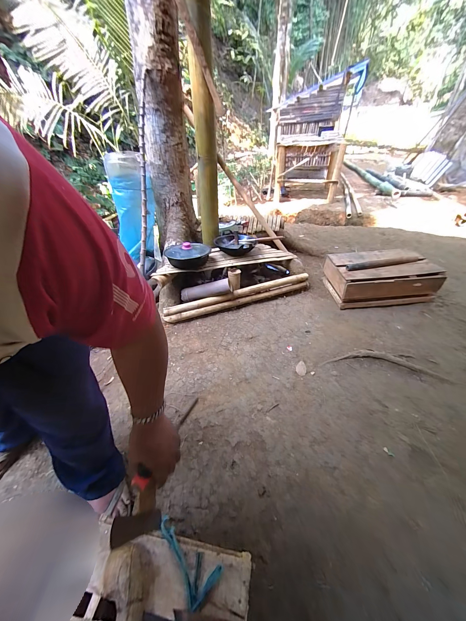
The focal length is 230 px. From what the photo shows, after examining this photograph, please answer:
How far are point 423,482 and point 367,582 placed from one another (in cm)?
33.5

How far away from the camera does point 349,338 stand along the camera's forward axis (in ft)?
3.978

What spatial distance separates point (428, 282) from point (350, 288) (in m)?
0.440

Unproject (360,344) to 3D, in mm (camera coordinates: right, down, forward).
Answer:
(645, 173, 1163)

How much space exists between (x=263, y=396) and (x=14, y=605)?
901 mm

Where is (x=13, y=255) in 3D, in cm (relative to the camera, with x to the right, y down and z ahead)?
(-12.8, -3.2, 13.4)

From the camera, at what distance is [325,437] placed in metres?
0.837

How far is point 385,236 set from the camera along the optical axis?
2.216m

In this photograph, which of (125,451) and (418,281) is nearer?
(125,451)

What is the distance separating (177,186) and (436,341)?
169.4 cm

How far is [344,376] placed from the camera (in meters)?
1.037

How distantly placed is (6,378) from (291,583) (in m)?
0.822

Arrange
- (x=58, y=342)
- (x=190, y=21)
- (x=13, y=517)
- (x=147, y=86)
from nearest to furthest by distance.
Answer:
(x=58, y=342)
(x=13, y=517)
(x=190, y=21)
(x=147, y=86)

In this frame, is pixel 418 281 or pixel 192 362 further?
pixel 418 281

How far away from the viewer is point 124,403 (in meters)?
0.984

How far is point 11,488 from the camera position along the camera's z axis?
790mm

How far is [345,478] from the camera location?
0.743 meters

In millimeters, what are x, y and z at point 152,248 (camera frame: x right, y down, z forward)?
(-634, -491, 1804)

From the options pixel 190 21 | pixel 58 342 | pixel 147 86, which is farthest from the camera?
pixel 147 86

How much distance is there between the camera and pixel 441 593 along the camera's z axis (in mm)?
561

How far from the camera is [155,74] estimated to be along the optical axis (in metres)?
1.135

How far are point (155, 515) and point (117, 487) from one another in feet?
1.334

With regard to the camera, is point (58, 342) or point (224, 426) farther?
point (224, 426)
